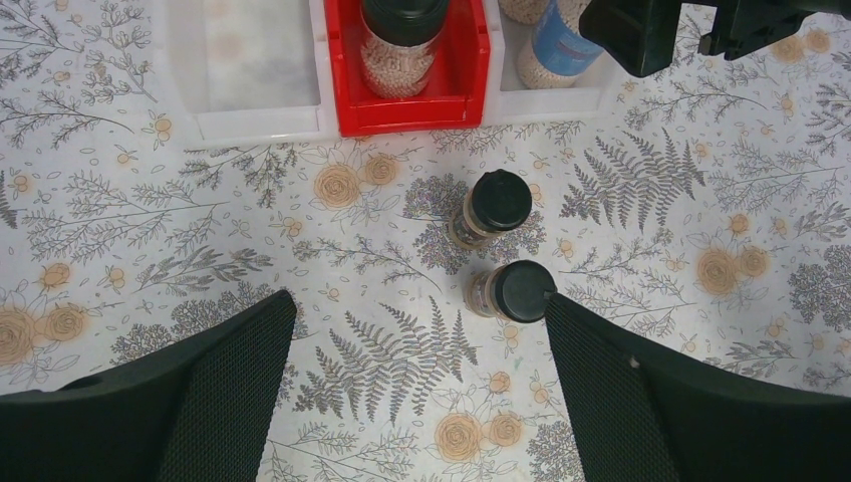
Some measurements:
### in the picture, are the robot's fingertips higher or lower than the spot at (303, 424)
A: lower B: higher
B

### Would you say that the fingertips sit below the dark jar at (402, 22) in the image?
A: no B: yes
B

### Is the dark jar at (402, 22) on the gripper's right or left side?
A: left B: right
A

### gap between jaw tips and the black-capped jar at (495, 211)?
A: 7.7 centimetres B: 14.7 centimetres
B

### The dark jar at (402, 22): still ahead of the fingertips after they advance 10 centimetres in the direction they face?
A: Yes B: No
A

